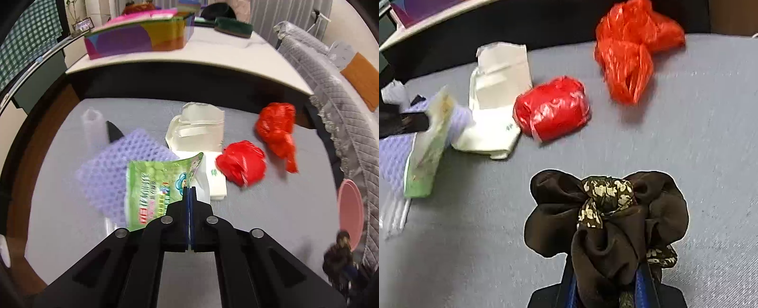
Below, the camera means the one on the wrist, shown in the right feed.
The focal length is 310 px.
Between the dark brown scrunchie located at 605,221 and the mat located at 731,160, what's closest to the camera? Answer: The dark brown scrunchie
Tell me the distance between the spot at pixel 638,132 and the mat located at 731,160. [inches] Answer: Roughly 3.4 inches
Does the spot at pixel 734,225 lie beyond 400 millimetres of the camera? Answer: No
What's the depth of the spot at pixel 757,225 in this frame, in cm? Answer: Roughly 18.1 centimetres
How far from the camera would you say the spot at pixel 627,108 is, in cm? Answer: Roughly 29.4 centimetres
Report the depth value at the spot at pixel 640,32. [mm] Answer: Roughly 289 millimetres
